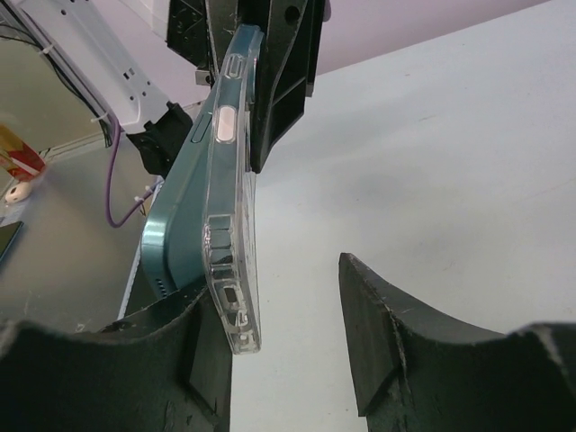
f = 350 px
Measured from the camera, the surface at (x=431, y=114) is 21.6 inches away.
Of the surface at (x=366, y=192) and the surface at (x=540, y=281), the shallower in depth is the surface at (x=540, y=281).
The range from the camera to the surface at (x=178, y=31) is 12.3 inches.
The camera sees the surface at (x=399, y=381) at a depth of 2.6 inches.
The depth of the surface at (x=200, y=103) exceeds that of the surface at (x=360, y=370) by 28.0 inches.
